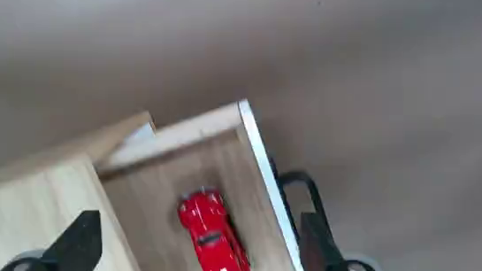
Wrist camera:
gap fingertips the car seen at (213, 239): 7.9in
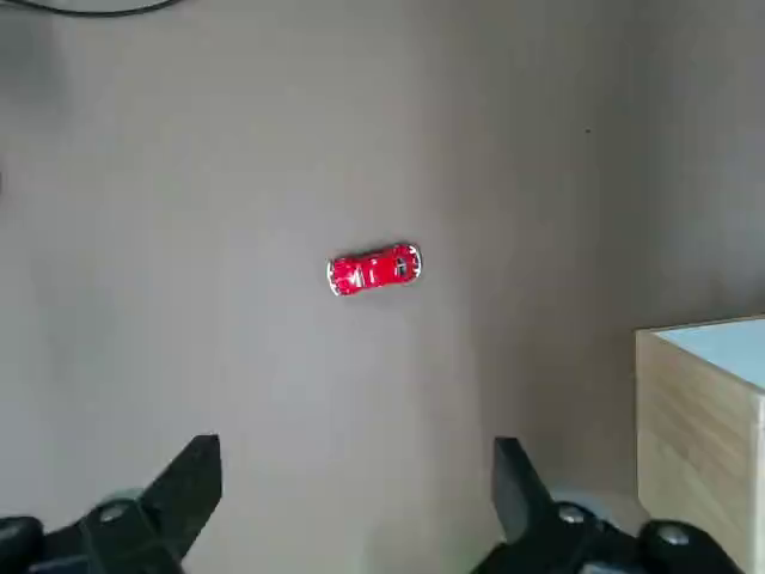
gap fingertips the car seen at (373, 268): 16.9in
